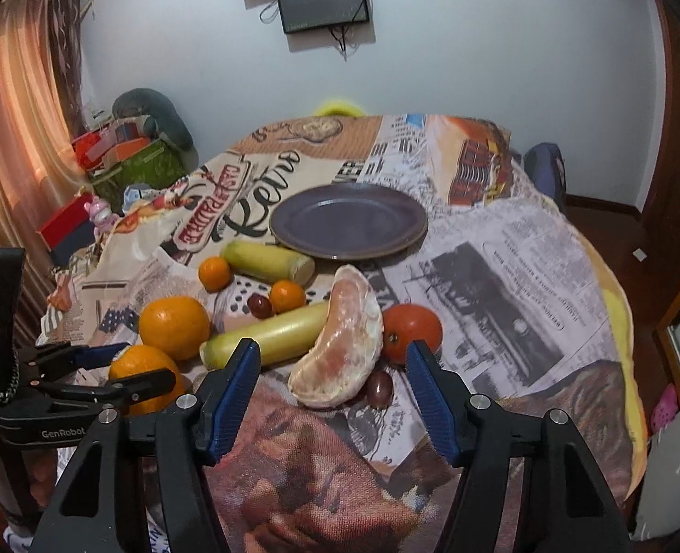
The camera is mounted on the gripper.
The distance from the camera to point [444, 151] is 46.3 centimetres.
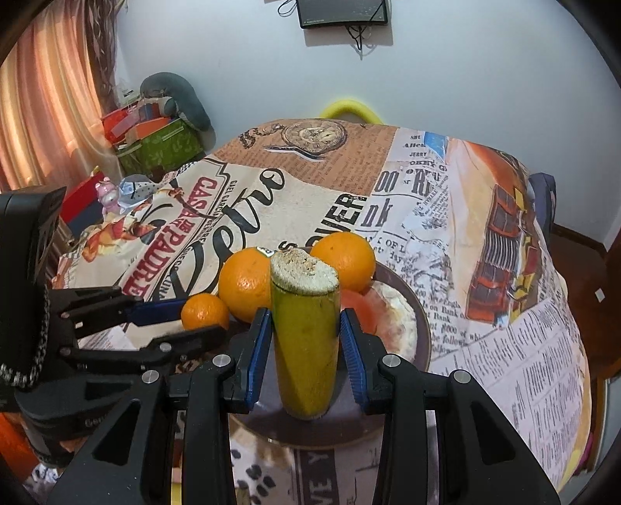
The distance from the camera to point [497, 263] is 21.3 centimetres.
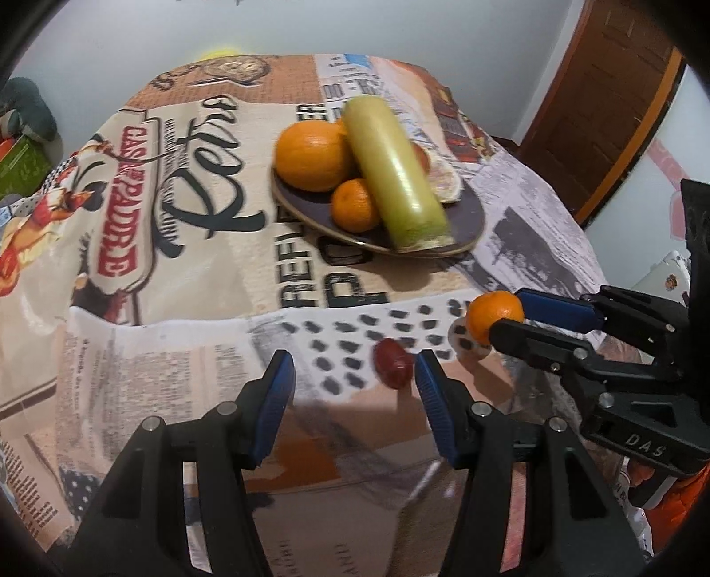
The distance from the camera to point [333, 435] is 12.3 centimetres.
